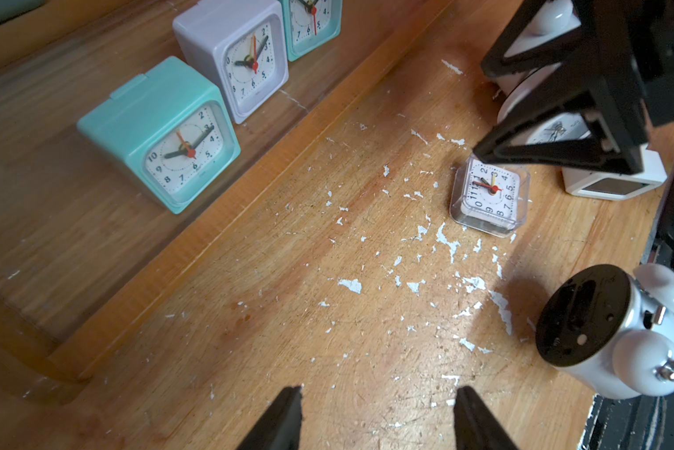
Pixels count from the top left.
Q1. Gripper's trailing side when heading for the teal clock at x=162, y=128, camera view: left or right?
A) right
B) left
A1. A

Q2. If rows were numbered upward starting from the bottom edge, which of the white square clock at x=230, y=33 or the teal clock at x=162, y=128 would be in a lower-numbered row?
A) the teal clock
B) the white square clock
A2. A

